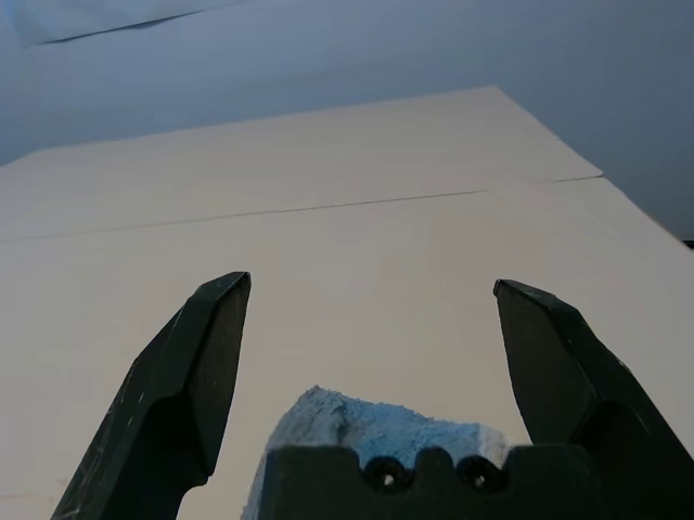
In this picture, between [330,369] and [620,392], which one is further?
[330,369]

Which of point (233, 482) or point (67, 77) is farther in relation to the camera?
point (67, 77)

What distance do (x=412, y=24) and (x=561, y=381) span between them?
0.931m

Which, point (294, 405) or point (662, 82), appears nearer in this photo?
point (294, 405)

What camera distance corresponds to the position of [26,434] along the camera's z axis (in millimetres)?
264

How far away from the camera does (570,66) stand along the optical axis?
0.888 metres

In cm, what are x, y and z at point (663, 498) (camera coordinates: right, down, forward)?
(5.1, 3.8, 6.7)

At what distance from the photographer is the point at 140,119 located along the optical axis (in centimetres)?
101.1

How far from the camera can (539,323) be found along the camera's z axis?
0.324ft

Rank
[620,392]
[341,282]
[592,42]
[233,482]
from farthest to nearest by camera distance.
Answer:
[592,42]
[341,282]
[233,482]
[620,392]

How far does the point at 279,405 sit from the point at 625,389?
0.198m

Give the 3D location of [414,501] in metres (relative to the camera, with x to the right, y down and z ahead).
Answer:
(0.010, 0.033, 0.058)

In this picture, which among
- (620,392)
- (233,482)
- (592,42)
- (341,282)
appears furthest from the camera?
(592,42)

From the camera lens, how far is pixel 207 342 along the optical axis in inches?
3.44

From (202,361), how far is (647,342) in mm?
244

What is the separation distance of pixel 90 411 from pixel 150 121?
902mm

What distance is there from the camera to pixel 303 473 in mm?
60

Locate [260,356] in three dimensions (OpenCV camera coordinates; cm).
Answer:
(-5.3, 6.5, 28.4)

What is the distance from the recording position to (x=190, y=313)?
0.304 ft

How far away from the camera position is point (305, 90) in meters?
0.945

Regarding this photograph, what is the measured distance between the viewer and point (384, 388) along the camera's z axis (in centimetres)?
23.9

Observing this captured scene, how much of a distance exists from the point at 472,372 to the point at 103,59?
1060 mm

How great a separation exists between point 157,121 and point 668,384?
1.071 meters
